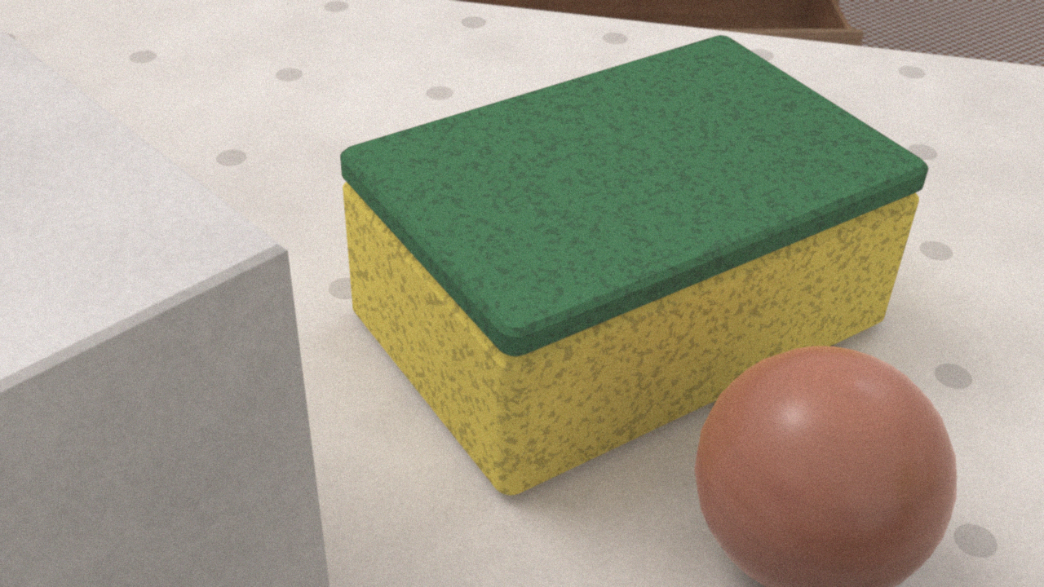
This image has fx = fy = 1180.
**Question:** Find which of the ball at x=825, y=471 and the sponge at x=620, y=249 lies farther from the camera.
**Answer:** sponge

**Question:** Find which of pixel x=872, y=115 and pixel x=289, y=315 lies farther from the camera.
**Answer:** pixel x=872, y=115

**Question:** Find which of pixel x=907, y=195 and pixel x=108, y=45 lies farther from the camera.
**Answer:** pixel x=108, y=45

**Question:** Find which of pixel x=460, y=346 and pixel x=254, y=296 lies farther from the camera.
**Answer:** pixel x=460, y=346

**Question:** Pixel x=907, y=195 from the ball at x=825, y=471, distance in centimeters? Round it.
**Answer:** 7

